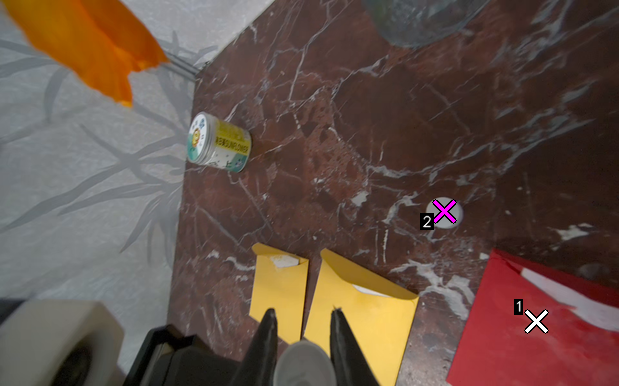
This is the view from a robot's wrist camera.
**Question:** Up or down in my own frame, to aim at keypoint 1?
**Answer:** Down

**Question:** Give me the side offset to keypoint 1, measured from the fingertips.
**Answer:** Right: 15.9 centimeters

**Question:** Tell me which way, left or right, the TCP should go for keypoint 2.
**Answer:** Right

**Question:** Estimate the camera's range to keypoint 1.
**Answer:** 14.9 centimeters

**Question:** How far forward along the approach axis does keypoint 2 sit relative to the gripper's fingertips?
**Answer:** 9.1 centimeters

